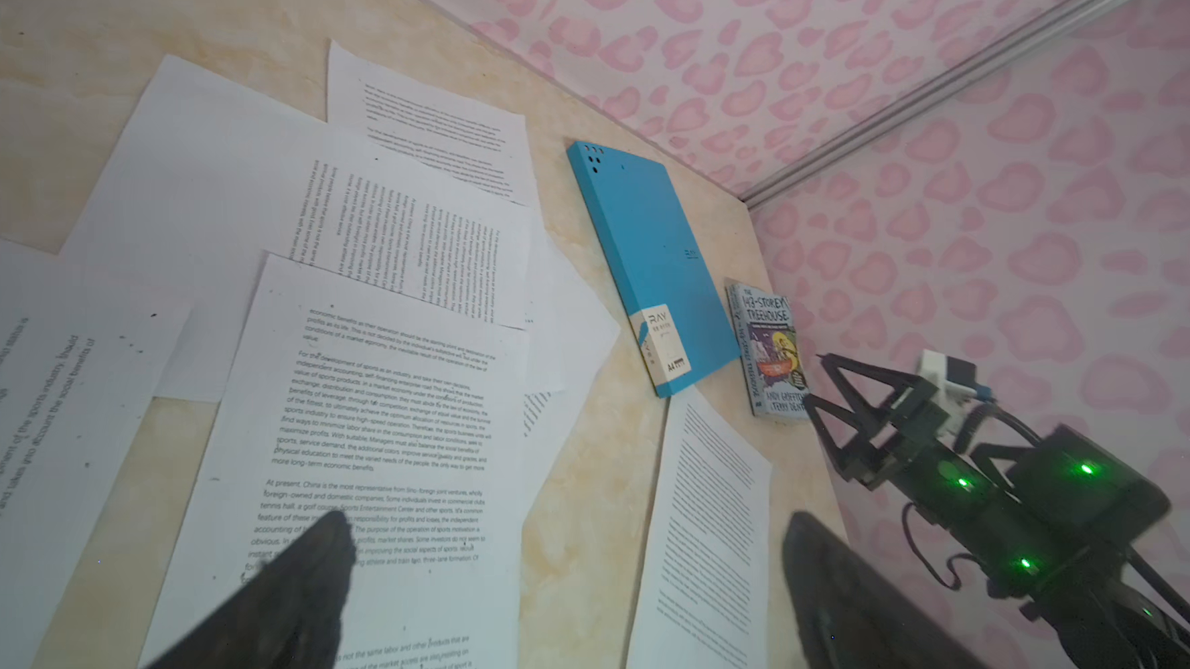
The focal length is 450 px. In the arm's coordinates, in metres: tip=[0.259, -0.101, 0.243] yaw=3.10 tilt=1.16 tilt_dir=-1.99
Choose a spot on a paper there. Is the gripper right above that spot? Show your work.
Paper there: at (367, 412)
Going straight down, the gripper lands at: (282, 566)
Gap right in the image ~ 0.028 m
Gap up in the image ~ 0.083 m
Image right, in the arm's axes = (cos(yaw), sin(yaw)) = (cos(3.10), sin(3.10)) = (-0.999, 0.042)
Image up, in the arm's axes = (-sin(yaw), cos(yaw)) = (-0.042, -0.999)
Move = gap right * image right + gap up * image up = 0.028 * (-0.999, 0.042) + 0.083 * (-0.042, -0.999) = (-0.031, -0.082) m
New position = tip + move = (0.259, -0.101) + (-0.031, -0.082) = (0.228, -0.183) m
Length of the move = sqrt((-0.031)**2 + (-0.082)**2) = 0.088 m
Lined up (within 0.02 m)? 0.088 >= 0.02, so no
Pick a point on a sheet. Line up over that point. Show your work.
Sheet: at (55, 343)
Going straight down, the gripper lands at: (282, 566)
Gap right in the image ~ -0.126 m
Gap up in the image ~ 0.087 m
Image right, in the arm's axes = (cos(yaw), sin(yaw)) = (cos(3.10), sin(3.10)) = (-0.999, 0.042)
Image up, in the arm's axes = (-sin(yaw), cos(yaw)) = (-0.042, -0.999)
Move = gap right * image right + gap up * image up = -0.126 * (-0.999, 0.042) + 0.087 * (-0.042, -0.999) = (0.122, -0.092) m
New position = tip + move = (0.259, -0.101) + (0.122, -0.092) = (0.381, -0.193) m
Length of the move = sqrt(0.122**2 + (-0.092)**2) = 0.153 m
Already lined up (within 0.02 m)? 0.153 >= 0.02, so no
